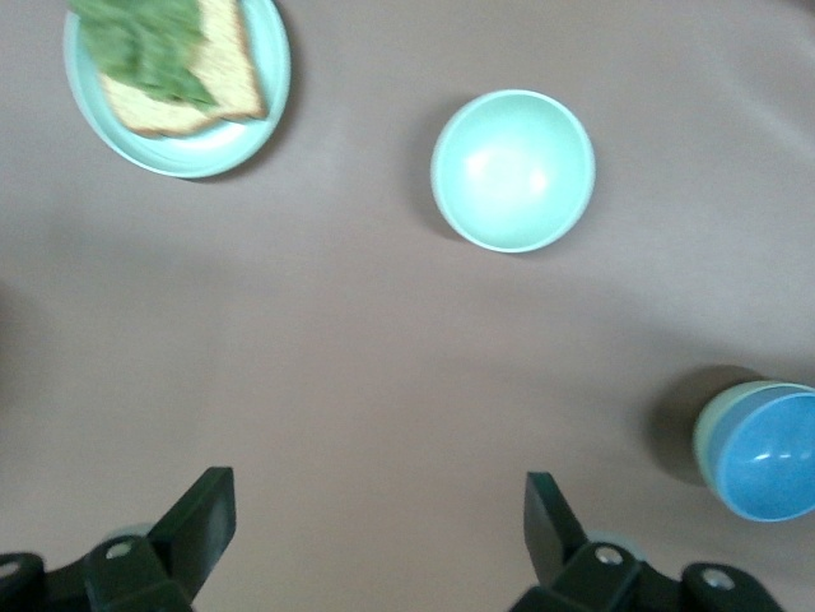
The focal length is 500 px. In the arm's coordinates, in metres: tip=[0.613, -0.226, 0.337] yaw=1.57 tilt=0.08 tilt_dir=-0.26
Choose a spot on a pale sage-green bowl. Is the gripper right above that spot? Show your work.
Pale sage-green bowl: pixel (709, 431)
Spot straight below the gripper: (408, 318)
Offset right in the picture: about 0.285 m
Offset up in the picture: about -0.103 m
Picture right, in the arm's axes = (cos(yaw), sin(yaw)) = (cos(1.57), sin(1.57)) = (0.001, 1.000)
Picture up, in the arm's axes = (-sin(yaw), cos(yaw)) = (-1.000, 0.001)
Move = offset right * picture right + offset up * picture up = 0.285 * (0.001, 1.000) + (-0.103) * (-1.000, 0.001) = (0.103, 0.285) m
Goal = tip + move = (0.613, -0.226) + (0.103, 0.285) = (0.716, 0.059) m
Length of the move = sqrt(0.103^2 + 0.285^2) = 0.303 m
Lined up (within 0.02 m)? 0.303 >= 0.02, so no
